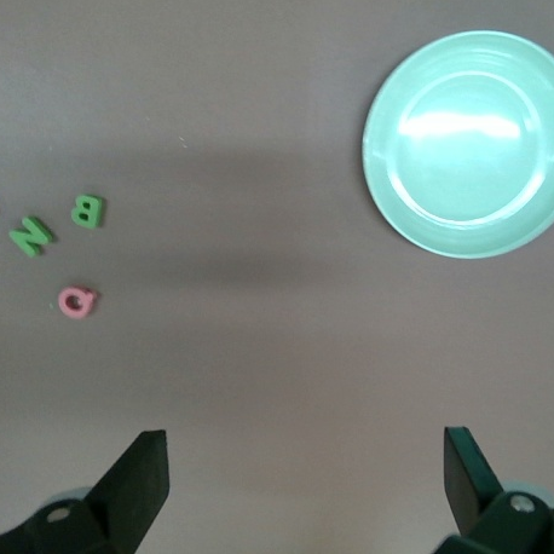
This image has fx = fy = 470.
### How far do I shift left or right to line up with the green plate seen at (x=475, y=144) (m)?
0.143 m right

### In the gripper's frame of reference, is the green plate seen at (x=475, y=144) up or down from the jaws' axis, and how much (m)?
0.140 m up

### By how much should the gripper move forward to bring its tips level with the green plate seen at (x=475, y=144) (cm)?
28.6 cm

